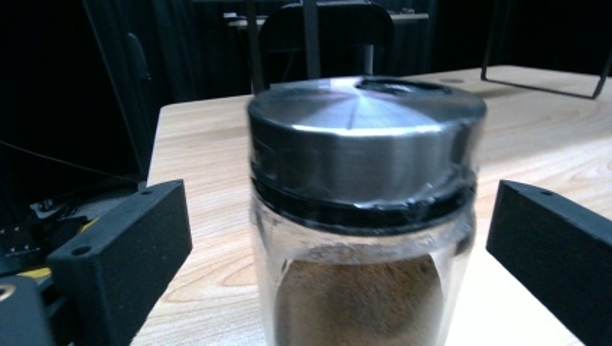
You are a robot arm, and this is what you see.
Prompt: the camera and the surface at [217, 137] more than 100cm apart?
A. No
B. Yes
Response: A.

Prompt: How far is the surface at [407, 59] to the surface at [217, 137]?
A. 430.5cm
B. 215.1cm
Response: B.

Prompt: Depth check: which is nearer the camera, the surface at [537, 147] or the surface at [185, 274]?
A. the surface at [185, 274]
B. the surface at [537, 147]
Response: A.

